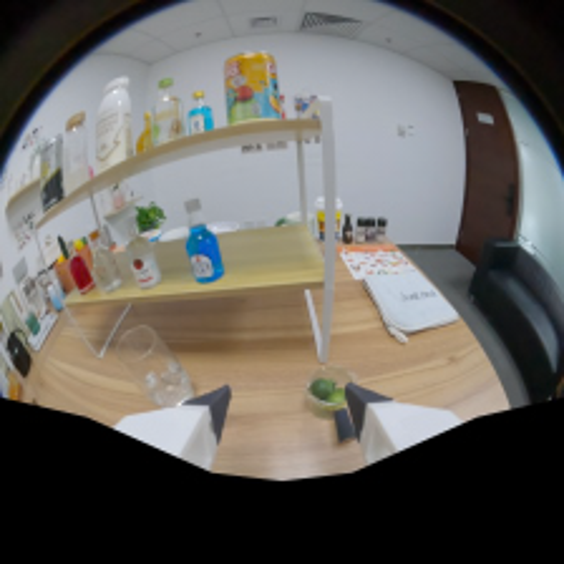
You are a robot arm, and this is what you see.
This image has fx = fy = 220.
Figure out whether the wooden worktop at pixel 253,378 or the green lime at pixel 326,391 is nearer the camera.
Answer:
That would be the green lime.
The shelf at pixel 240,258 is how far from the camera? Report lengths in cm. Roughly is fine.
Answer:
It's about 31 cm away.
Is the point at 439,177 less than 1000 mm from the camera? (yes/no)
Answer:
no
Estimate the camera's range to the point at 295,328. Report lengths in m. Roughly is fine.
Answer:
It's roughly 0.40 m from the lens.
